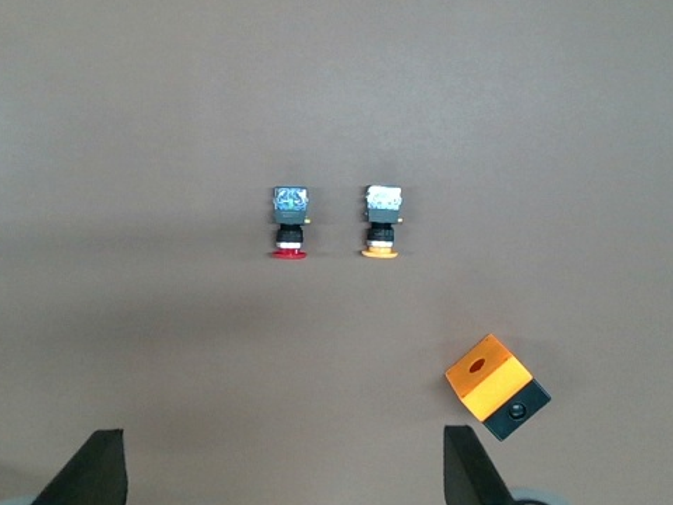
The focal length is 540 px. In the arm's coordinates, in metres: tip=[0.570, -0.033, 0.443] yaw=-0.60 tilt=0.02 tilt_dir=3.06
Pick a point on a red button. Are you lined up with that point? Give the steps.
Red button: pixel (288, 225)
Spot straight below the gripper: (313, 242)
Gap right in the image ≈ -0.027 m
Gap up in the image ≈ 0.022 m
Image right, in the arm's axes = (cos(yaw), sin(yaw)) = (cos(-0.60), sin(-0.60)) = (0.825, -0.565)
Image up, in the arm's axes = (-sin(yaw), cos(yaw)) = (0.565, 0.825)
Move = gap right * image right + gap up * image up = -0.027 * (0.825, -0.565) + 0.022 * (0.565, 0.825) = (-0.010, 0.033) m
Target = tip + move = (0.570, -0.033) + (-0.010, 0.033) = (0.560, 0.000) m
Distance to move = sqrt((-0.010)^2 + 0.033^2) = 0.034 m
Lined up (within 0.02 m)? 0.034 >= 0.02, so no
